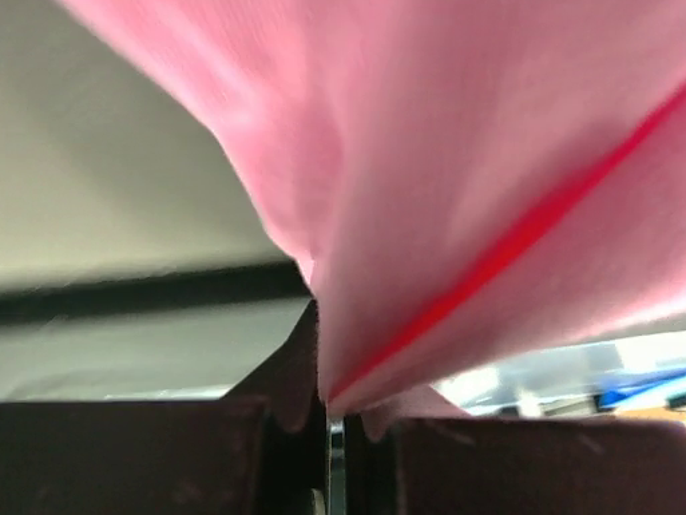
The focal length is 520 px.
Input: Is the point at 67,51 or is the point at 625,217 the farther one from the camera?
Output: The point at 625,217
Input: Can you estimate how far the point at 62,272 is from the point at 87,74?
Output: About 8.2 cm
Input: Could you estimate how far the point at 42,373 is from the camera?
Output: About 21.3 cm
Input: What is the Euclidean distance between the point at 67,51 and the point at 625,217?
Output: About 9.5 cm
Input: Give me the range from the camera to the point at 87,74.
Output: About 7.2 cm
